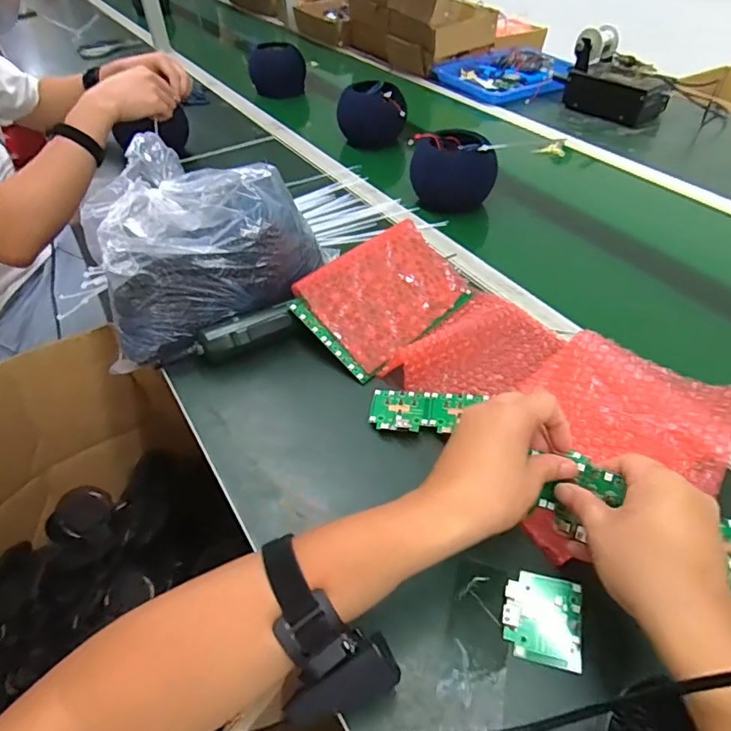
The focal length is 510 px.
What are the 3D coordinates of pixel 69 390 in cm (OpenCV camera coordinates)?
(-48.0, 4.1, 82.3)

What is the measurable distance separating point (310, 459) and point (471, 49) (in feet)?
3.998

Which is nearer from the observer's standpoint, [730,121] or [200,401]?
[200,401]

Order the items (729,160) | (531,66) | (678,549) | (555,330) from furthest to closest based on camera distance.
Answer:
(531,66), (729,160), (555,330), (678,549)

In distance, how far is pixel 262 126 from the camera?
3.490 ft

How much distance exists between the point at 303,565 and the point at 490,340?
359mm

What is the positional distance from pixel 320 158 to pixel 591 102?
0.608 meters

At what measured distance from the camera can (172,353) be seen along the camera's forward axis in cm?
57.1

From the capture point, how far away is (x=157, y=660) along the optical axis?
281mm

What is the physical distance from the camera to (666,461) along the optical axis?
457 mm

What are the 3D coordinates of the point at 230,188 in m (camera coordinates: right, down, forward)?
(-0.147, -0.194, 0.556)

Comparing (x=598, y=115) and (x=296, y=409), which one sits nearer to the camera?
(x=296, y=409)

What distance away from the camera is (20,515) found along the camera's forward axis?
2.802 feet

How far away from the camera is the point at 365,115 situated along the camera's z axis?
98.6 cm

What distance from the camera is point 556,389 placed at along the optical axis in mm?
500

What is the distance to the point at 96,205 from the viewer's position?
556 mm

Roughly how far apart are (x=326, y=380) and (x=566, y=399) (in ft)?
0.798

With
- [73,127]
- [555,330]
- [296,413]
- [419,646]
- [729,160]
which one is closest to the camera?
[419,646]

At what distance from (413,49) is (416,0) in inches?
3.98

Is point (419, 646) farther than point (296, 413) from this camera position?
No

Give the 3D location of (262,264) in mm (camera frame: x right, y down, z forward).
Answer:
(-112, -110, 553)

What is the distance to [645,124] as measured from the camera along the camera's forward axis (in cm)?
108.0

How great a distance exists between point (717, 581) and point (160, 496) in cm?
82.4
